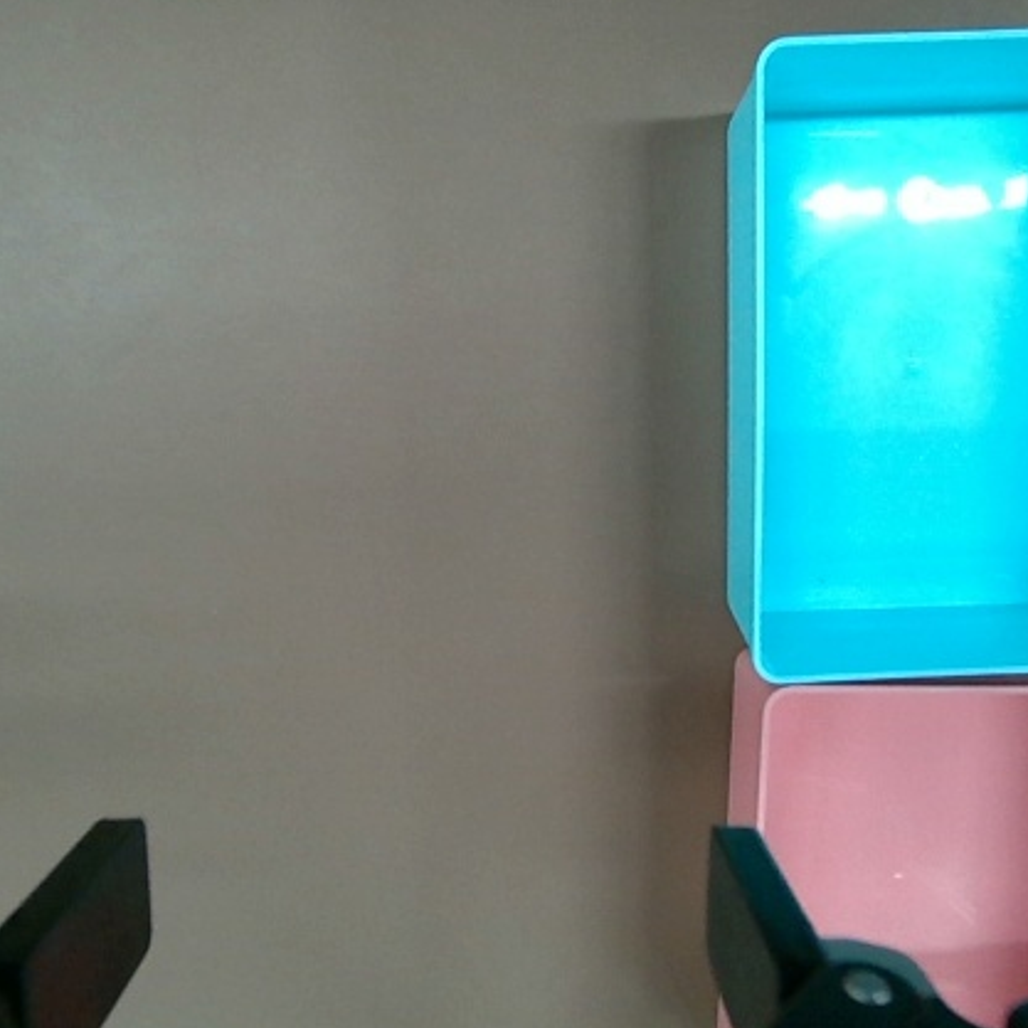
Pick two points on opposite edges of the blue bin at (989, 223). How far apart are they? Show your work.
True size ~ 31.6 cm
Edge pixels: (994, 33), (994, 671)
Size in pixels = 671 - 33 = 638 px
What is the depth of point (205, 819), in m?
0.614
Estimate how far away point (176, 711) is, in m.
0.604
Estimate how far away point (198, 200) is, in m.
0.557
